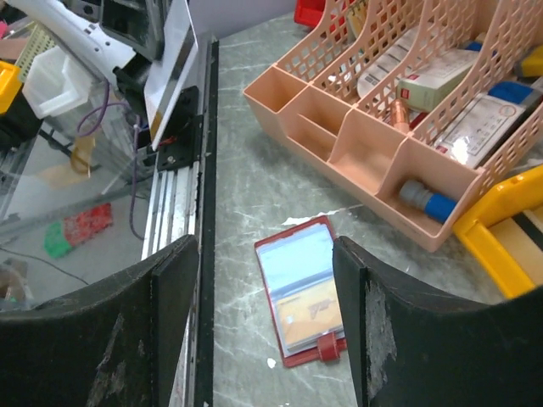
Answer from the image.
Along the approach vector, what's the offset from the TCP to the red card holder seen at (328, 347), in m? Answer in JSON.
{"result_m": 0.020}

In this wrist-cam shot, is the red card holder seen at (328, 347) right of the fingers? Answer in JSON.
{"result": true}

